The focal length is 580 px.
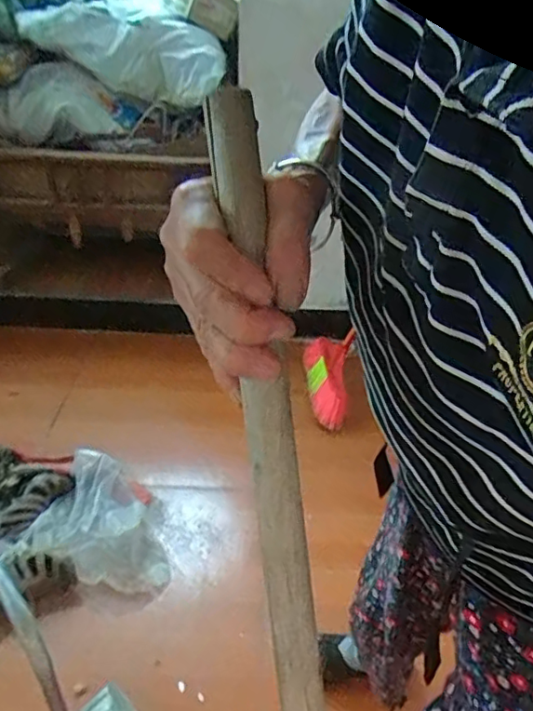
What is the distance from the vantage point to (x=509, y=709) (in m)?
0.428

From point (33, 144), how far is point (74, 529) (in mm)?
1128

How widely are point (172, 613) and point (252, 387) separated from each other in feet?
3.419

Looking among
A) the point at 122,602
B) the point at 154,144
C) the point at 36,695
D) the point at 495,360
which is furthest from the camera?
the point at 154,144

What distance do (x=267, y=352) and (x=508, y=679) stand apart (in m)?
0.328

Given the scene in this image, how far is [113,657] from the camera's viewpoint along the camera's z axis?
1.089 metres

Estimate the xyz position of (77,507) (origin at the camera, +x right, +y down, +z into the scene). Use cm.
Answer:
(-42.2, 34.0, 130.1)

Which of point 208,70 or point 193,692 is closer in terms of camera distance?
point 193,692

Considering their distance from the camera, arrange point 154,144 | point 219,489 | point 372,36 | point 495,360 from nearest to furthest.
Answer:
1. point 495,360
2. point 372,36
3. point 219,489
4. point 154,144

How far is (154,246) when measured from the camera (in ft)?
6.937

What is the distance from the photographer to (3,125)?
5.665 feet

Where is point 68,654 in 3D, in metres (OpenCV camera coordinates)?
(-0.367, 0.555, 1.080)

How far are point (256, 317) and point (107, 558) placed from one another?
1085mm

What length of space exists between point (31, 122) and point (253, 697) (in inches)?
62.90

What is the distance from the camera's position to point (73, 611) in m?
1.141

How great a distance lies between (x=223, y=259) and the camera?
0.261 metres

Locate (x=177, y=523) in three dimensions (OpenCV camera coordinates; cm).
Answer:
(-20.6, 38.9, 134.4)

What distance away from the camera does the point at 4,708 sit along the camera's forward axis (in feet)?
3.330

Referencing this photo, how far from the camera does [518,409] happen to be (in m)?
0.229

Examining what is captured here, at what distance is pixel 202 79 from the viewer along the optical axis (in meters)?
1.699

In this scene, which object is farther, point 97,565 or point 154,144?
point 154,144

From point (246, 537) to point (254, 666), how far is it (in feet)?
0.981

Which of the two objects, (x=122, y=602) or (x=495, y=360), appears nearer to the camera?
(x=495, y=360)
